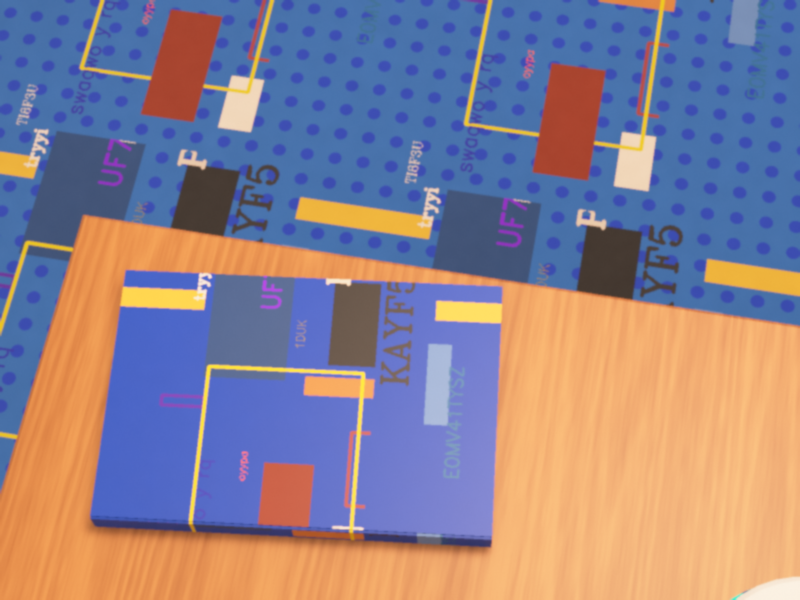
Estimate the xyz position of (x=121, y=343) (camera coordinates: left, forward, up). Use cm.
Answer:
(12.3, 75.0, -1.9)

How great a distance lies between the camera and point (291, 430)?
2.395ft

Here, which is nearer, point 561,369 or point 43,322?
point 561,369

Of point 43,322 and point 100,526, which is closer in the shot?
point 100,526

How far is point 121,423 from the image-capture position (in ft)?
2.408

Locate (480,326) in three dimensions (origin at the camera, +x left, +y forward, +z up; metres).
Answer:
(-0.036, 0.748, -0.012)

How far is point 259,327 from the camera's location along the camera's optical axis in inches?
29.56

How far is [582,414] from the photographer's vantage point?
2.435ft

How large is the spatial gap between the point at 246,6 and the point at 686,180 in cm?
45.0

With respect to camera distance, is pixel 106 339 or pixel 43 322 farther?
pixel 43 322

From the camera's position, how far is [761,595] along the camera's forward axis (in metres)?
0.572

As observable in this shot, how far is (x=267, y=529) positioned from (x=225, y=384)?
6.8cm

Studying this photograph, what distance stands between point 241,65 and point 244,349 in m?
0.882

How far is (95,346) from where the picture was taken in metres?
0.763

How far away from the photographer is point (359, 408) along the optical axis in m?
0.733

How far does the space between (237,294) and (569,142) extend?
0.831 m

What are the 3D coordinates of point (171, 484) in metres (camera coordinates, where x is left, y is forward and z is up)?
(0.097, 0.722, -0.079)

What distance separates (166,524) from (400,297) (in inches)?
5.63

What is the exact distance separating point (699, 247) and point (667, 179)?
0.073 meters

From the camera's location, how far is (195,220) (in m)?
1.523

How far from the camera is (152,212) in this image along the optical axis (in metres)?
1.528
